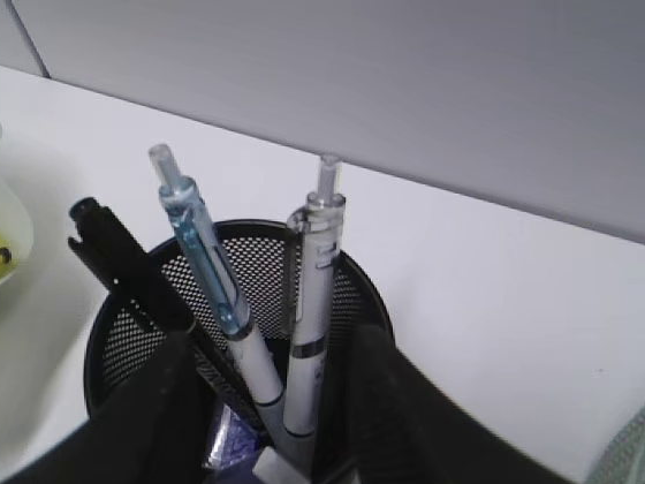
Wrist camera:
In gripper-forward terms, how far away is the pen at column 181, row 201 from the tips, in metres? Round it. Leave out the unit.

0.03

What side-to-side motion aligns the claw with the pen at column 181, row 201, in metres? Round it.

left: 0.02

which way in the cam pic up or down so the jaws face the pen at column 181, row 201

up

